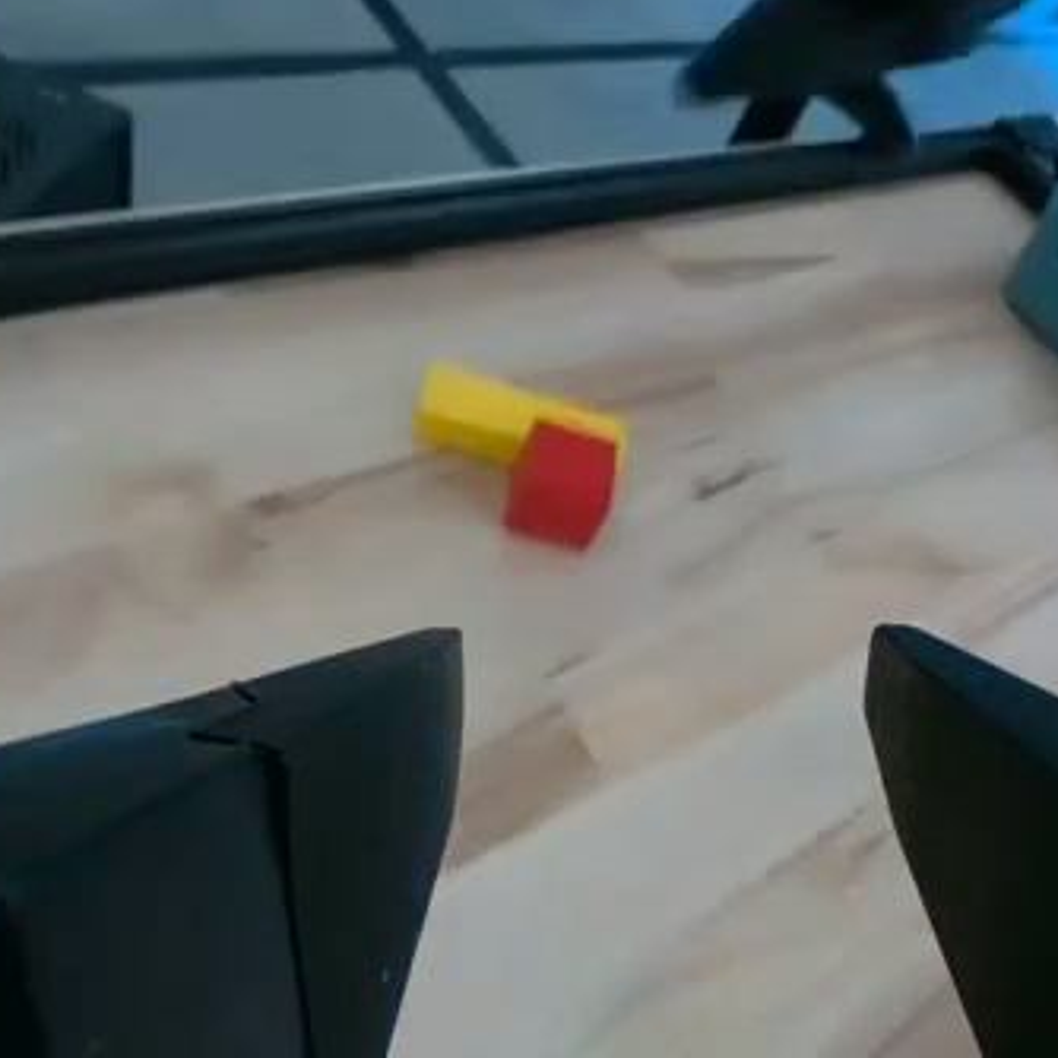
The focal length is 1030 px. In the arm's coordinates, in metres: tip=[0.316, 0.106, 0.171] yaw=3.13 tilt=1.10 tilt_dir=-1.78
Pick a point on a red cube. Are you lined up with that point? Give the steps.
Red cube: at (568, 470)
Where the gripper would land if lowered vertically: (346, 1057)
Offset right in the picture ≈ 0.042 m
Offset up in the picture ≈ 0.170 m
Picture right, in the arm's axes = (cos(yaw), sin(yaw)) = (cos(3.13), sin(3.13)) = (-1.000, 0.012)
Picture up, in the arm's axes = (-sin(yaw), cos(yaw)) = (-0.012, -1.000)
Move = offset right * picture right + offset up * picture up = 0.042 * (-1.000, 0.012) + 0.170 * (-0.012, -1.000) = (-0.044, -0.169) m
Goal = tip + move = (0.316, 0.106) + (-0.044, -0.169) = (0.272, -0.063) m
Distance to move = sqrt((-0.044)^2 + (-0.169)^2) = 0.175 m
Lined up (within 0.02 m)? 0.175 >= 0.02, so no
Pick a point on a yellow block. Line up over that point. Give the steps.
Yellow block: at (476, 413)
Where the gripper would land if lowered vertically: (346, 1057)
Offset right in the picture ≈ 0.013 m
Offset up in the picture ≈ 0.199 m
Picture right, in the arm's axes = (cos(yaw), sin(yaw)) = (cos(3.13), sin(3.13)) = (-1.000, 0.012)
Picture up, in the arm's axes = (-sin(yaw), cos(yaw)) = (-0.012, -1.000)
Move = offset right * picture right + offset up * picture up = 0.013 * (-1.000, 0.012) + 0.199 * (-0.012, -1.000) = (-0.015, -0.199) m
Goal = tip + move = (0.316, 0.106) + (-0.015, -0.199) = (0.301, -0.093) m
Distance to move = sqrt((-0.015)^2 + (-0.199)^2) = 0.200 m
Lined up to begin with (within 0.02 m)? 0.200 >= 0.02, so no
